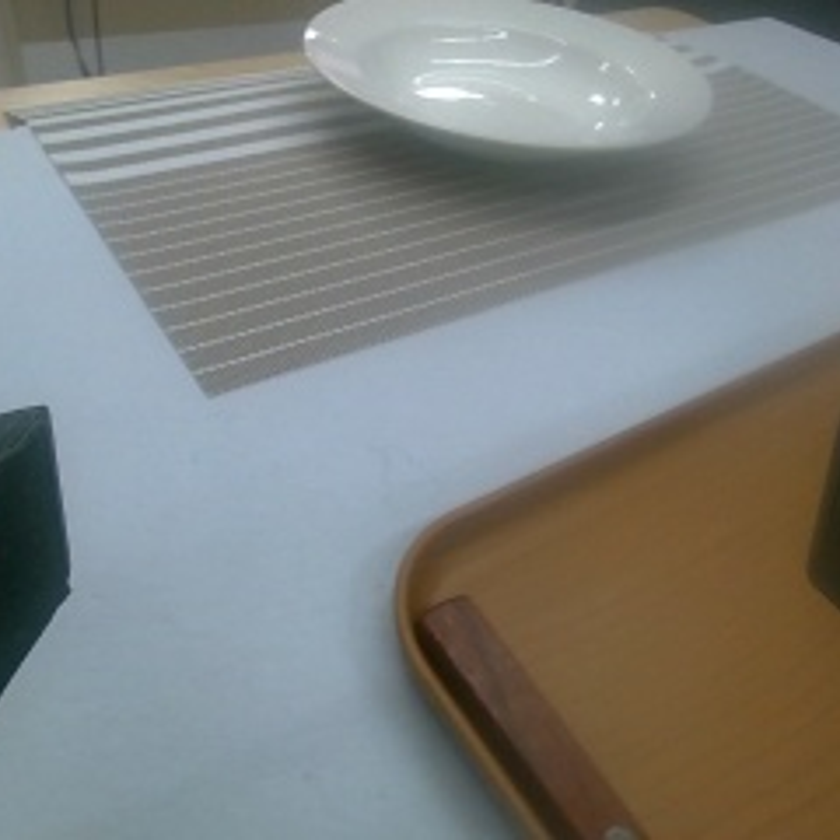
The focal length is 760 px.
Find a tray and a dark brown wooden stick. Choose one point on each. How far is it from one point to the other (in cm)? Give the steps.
Tray: at (729, 705), depth ≈ 18.4 cm
Dark brown wooden stick: at (530, 750), depth ≈ 16.0 cm
Offset across the image ≈ 5.4 cm
Depth offset = 18.4 - 16.0 = 2.4 cm
Straight-line distance = √(offset across the image² + depth offset²) = √(5.4² + 2.4²) = 5.9 cm
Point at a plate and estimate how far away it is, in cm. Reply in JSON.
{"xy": [519, 78], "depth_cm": 44.6}
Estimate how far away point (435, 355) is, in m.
0.27
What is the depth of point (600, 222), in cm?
35.3
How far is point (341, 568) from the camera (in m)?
0.20
